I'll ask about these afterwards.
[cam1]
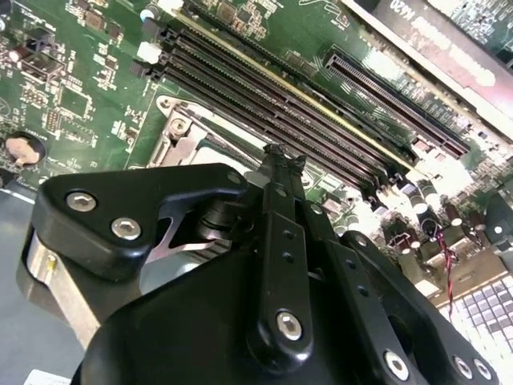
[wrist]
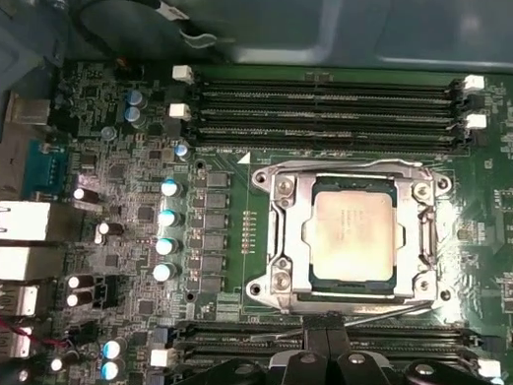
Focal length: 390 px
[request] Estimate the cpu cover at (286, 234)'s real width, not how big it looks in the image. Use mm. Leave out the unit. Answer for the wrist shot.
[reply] 83
